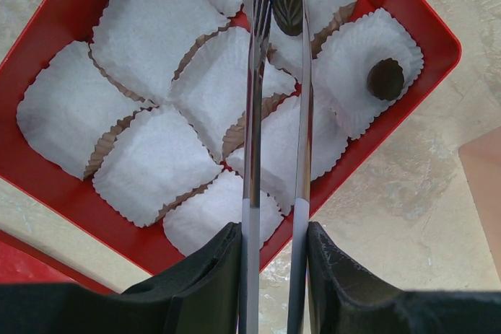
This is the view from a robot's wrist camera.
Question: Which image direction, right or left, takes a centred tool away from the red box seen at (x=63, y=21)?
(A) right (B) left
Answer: A

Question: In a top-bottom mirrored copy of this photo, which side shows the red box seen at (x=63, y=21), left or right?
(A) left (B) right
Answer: A

